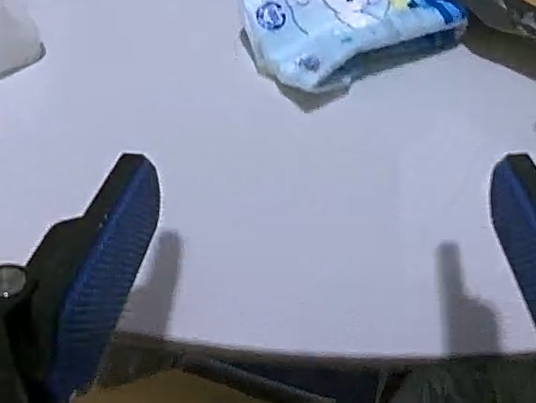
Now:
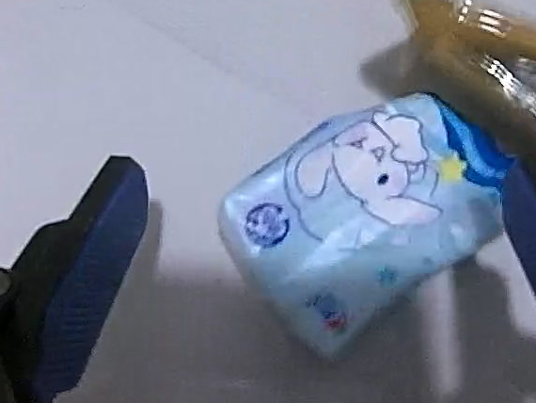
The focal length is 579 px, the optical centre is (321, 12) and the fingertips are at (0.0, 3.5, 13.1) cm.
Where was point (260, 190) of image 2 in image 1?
out of view
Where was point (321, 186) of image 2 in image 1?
out of view
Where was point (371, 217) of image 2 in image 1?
[341, 22]
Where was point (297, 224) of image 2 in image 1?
[291, 19]
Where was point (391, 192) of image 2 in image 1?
[355, 8]
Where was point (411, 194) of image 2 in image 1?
[369, 11]
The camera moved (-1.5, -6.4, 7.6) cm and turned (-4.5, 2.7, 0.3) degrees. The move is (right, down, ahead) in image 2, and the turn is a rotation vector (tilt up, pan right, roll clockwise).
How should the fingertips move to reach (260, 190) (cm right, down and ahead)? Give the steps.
In image 1: out of view, so can't triangulate
Depth ≈ 13.3 cm
Right of the camera = (x - centre x) × depth / focal length = (260 - 321) × 13.3 / 579 = -1.4 cm
Down from the camera = (y - centre y) × depth / focal length = (190 - 12) × 13.3 / 579 = 4.1 cm
From the fingertips = (right, down, depth) - fingertips = (-1.4, 4.1, 13.3) - (0.0, 3.5, 13.1) = (-1.4, 0.6, 0.2) cm
Between the fingers? yes
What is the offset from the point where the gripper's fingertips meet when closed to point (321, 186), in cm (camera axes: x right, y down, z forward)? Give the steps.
In image 1: out of view, so can't triangulate
Depth ≈ 13.5 cm
Right of the camera = (x - centre x) × depth / focal length = (321 - 321) × 13.5 / 579 = 0.0 cm
Down from the camera = (y - centre y) × depth / focal length = (186 - 12) × 13.5 / 579 = 4.1 cm
From the fingertips = (right, down, depth) - fingertips = (0.0, 4.1, 13.5) - (0.0, 3.5, 13.1) = (0.0, 0.6, 0.4) cm
Between the fingers? yes
